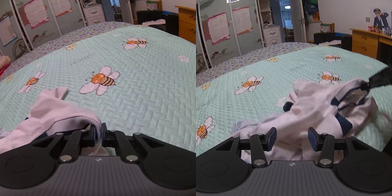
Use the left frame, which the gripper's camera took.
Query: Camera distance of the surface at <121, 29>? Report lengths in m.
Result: 0.766m
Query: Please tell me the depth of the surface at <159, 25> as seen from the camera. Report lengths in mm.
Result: 1119mm
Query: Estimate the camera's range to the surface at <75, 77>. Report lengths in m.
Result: 0.402m
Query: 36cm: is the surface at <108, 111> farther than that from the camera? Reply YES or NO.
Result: NO
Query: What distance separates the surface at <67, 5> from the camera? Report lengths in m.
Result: 1.652m
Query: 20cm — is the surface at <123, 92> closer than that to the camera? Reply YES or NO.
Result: NO
